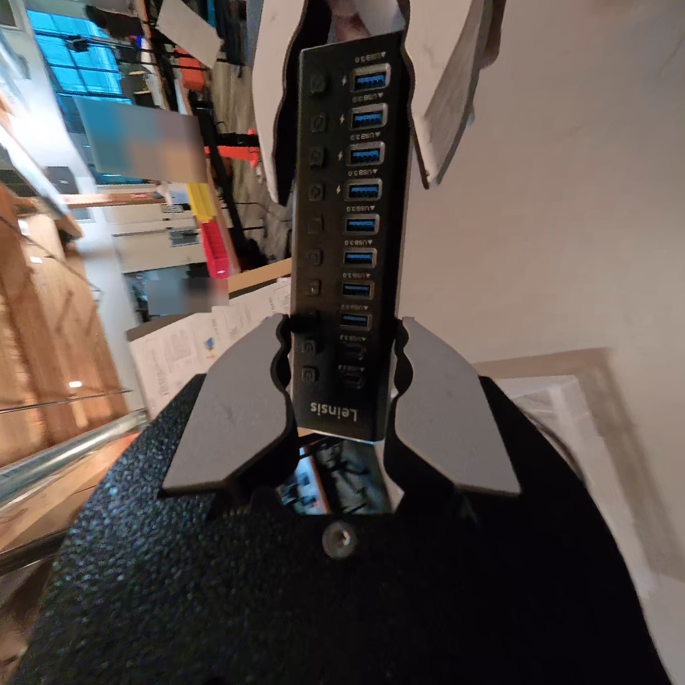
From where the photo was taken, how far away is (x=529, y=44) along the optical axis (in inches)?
10.08

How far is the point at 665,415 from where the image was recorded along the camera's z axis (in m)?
0.242

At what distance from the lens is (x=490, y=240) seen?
0.337 metres

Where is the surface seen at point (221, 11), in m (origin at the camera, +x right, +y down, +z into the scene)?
(-0.275, -0.749, 0.651)

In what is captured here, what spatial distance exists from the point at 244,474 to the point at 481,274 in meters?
0.373

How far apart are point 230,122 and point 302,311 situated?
4841 mm

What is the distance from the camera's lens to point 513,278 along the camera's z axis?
1.062ft

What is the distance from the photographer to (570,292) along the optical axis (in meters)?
0.279

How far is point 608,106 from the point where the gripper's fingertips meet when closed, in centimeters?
28.1

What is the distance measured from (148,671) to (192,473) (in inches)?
1.21

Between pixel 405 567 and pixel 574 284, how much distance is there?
32.3cm

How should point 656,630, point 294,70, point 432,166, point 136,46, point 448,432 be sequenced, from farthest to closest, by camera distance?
point 136,46 → point 656,630 → point 294,70 → point 432,166 → point 448,432

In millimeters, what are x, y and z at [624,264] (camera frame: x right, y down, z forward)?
(234, -65, 239)

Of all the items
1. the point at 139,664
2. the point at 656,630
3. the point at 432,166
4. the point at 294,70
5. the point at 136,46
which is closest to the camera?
the point at 139,664

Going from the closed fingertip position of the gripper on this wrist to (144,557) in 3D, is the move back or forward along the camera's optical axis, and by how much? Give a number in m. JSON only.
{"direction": "back", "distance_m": 0.094}

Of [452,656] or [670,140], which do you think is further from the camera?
[670,140]

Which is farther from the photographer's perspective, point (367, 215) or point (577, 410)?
point (577, 410)

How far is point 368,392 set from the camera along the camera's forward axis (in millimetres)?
128

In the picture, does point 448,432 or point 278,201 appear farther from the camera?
point 278,201

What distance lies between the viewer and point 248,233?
179.81 inches

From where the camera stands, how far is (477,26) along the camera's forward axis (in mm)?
90

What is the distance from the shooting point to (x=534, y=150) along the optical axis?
10.76 inches

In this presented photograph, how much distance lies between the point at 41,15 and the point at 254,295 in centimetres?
782.8

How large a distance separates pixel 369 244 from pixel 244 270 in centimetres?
198.9

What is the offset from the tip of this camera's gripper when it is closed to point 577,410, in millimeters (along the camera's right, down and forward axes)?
(217, 74, 122)

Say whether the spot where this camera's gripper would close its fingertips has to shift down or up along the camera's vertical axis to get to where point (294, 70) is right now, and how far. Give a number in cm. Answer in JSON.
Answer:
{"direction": "up", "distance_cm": 11.0}

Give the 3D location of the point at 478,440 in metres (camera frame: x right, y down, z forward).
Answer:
(0.033, 0.024, 0.071)
